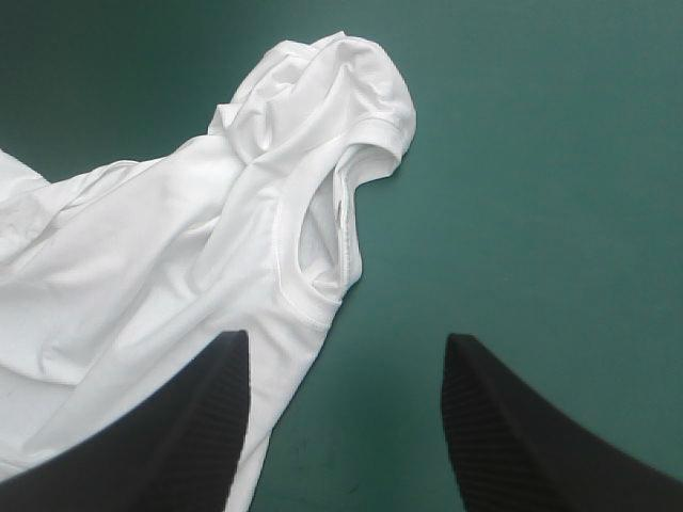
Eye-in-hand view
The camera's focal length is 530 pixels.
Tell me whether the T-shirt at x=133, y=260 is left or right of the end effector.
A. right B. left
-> B
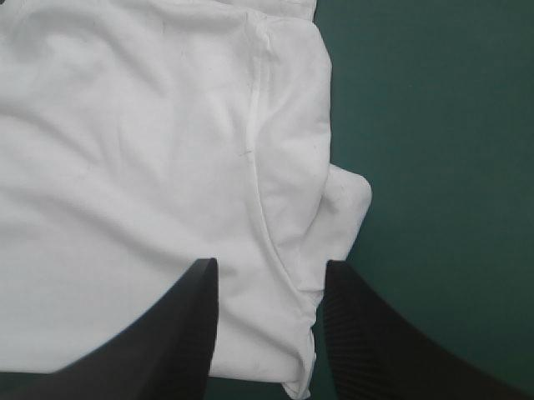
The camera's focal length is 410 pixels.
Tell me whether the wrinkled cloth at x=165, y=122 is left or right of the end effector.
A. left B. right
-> A
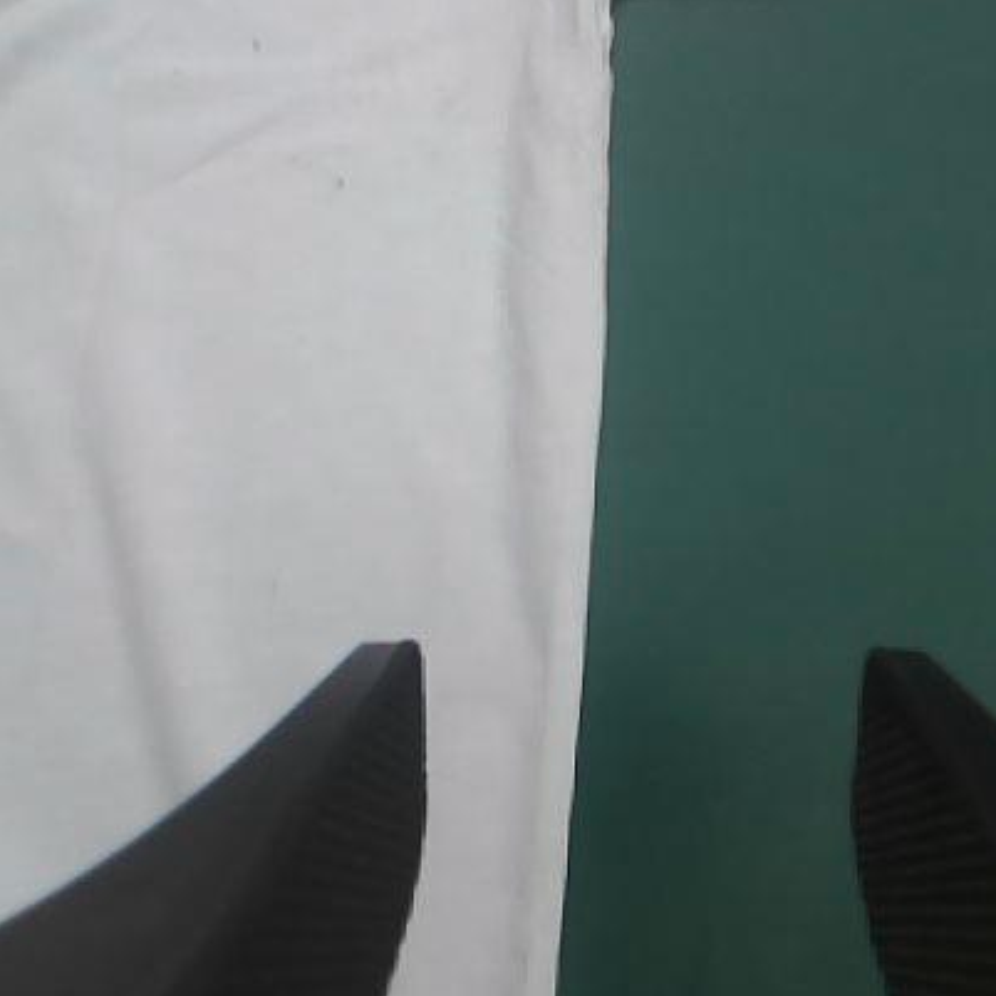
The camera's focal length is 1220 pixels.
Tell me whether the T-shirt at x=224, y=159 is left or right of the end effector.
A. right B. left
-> B
